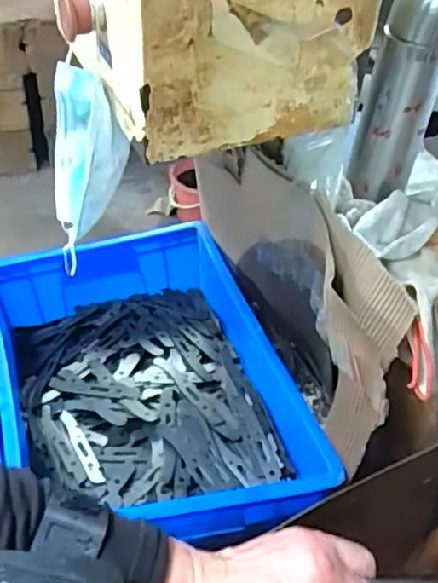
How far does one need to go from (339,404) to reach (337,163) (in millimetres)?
226

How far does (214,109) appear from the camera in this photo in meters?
0.49

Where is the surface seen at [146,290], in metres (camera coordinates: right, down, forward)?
(-0.102, -0.003, 0.897)

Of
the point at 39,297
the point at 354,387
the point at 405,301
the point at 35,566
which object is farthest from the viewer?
the point at 39,297

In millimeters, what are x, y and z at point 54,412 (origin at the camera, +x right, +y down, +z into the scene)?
(-191, 139, 743)

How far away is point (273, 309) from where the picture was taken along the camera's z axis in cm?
81.2

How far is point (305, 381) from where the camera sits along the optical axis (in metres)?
0.78

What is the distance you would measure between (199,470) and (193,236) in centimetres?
32.4

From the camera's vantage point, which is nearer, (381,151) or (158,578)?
(158,578)

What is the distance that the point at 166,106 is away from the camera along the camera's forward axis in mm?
473

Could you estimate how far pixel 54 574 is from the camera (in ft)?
1.03

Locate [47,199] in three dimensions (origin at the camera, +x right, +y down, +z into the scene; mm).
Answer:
(-574, -308, 2104)

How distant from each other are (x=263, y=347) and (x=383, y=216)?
22.1cm

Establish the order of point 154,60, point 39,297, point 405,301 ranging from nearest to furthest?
point 154,60
point 405,301
point 39,297

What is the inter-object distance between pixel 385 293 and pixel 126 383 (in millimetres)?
360

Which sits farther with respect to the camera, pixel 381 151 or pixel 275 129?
pixel 381 151

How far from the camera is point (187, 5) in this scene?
0.43 m

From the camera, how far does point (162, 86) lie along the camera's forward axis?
46.1cm

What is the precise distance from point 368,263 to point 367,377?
9.6 cm

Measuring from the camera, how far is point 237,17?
444 millimetres

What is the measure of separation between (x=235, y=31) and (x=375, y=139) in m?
0.24

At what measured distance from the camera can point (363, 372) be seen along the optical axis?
21.72 inches

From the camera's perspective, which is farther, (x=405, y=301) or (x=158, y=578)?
(x=405, y=301)
